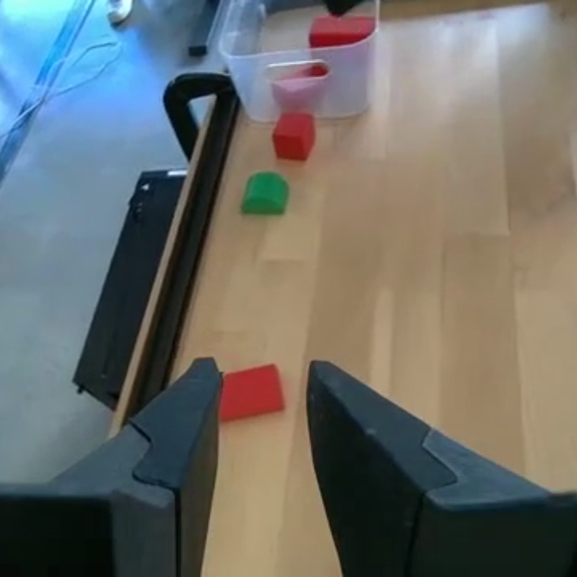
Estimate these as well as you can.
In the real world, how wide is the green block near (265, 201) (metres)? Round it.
0.04 m.
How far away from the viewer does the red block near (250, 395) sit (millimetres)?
365 mm.
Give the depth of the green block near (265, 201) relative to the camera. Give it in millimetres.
448 mm.
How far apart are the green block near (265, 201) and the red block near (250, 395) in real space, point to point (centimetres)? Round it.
17 cm.
